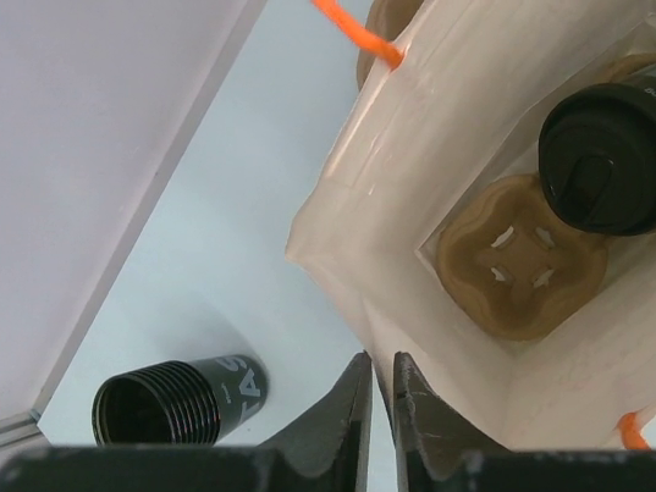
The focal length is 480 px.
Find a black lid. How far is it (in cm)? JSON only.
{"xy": [608, 170], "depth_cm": 25.5}
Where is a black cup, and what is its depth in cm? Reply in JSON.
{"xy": [171, 402], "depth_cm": 35.9}
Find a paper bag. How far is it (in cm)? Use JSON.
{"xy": [446, 125], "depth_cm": 24.4}
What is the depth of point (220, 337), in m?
0.501
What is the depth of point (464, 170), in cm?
31.7
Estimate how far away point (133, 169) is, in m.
0.503
